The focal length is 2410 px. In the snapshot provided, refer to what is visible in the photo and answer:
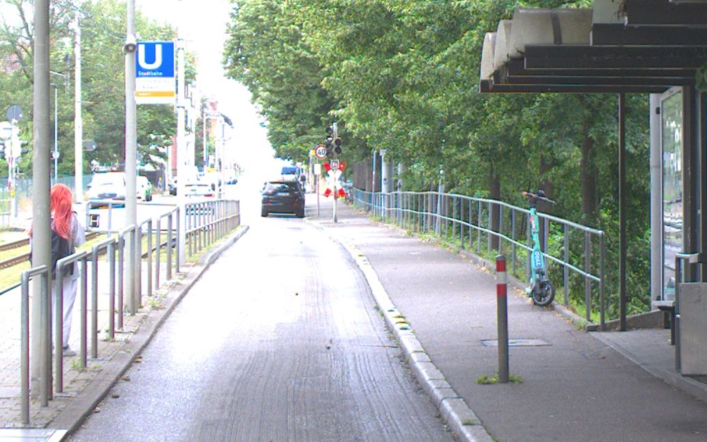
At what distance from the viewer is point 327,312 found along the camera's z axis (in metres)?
26.1

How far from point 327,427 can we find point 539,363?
462cm

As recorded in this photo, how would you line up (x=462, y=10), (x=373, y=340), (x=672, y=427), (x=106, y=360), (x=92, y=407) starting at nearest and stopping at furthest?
1. (x=672, y=427)
2. (x=92, y=407)
3. (x=106, y=360)
4. (x=373, y=340)
5. (x=462, y=10)

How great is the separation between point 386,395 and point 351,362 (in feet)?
10.3

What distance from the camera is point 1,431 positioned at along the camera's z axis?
46.5 feet

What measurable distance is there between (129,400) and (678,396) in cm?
382

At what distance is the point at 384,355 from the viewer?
21.4m

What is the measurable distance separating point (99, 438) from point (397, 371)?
18.2ft

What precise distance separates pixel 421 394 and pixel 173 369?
2.62m

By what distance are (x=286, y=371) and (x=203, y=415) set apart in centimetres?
330

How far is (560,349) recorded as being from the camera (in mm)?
20953

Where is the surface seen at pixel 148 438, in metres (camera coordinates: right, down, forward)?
(-1.22, 1.29, 14.31)

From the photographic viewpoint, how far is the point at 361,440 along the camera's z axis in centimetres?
1456

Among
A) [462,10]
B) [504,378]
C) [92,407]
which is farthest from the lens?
[462,10]

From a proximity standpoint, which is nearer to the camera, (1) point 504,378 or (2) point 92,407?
(2) point 92,407

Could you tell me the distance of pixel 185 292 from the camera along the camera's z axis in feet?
93.7

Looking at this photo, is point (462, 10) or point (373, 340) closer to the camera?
point (373, 340)

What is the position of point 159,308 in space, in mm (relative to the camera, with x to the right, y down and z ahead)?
(-2040, 918, 25361)

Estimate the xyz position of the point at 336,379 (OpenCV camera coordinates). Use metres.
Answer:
(-0.13, 1.22, 18.58)

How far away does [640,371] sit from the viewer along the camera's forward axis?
60.9 ft

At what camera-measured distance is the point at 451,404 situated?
1707 centimetres

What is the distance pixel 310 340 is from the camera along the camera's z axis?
22.6 meters

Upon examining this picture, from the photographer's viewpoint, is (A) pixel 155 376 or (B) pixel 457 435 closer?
(B) pixel 457 435
